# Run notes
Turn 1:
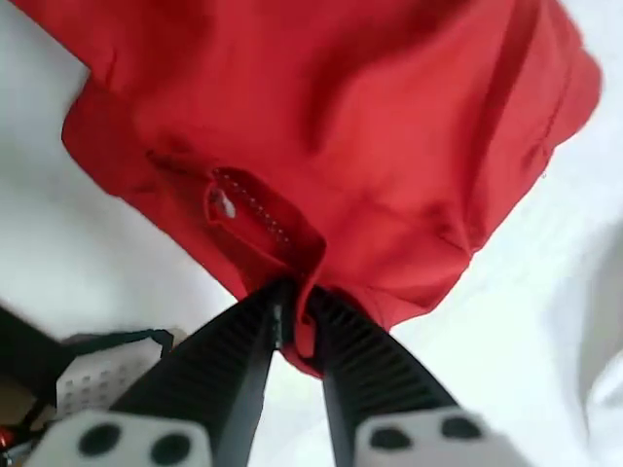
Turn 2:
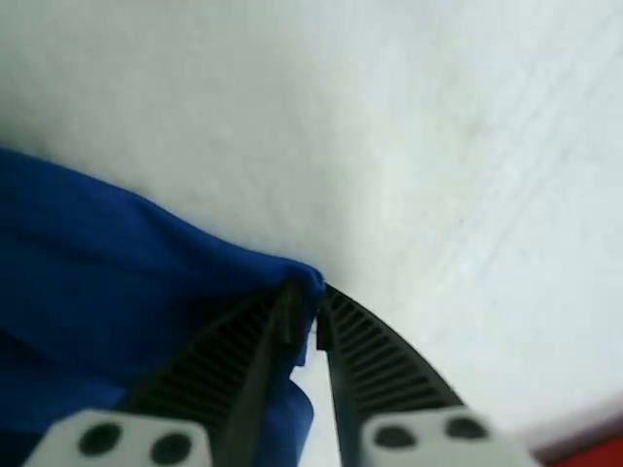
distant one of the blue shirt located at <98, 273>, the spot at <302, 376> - the spot at <302, 376>
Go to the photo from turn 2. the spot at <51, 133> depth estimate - 10.8 centimeters
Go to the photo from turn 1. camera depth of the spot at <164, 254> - 22.9 centimeters
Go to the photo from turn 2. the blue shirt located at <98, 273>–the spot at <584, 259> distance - 14.0 centimeters
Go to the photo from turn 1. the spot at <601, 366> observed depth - 25.8 centimeters
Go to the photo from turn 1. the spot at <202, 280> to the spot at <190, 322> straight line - 2.8 centimeters
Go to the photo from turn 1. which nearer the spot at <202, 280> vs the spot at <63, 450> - the spot at <63, 450>
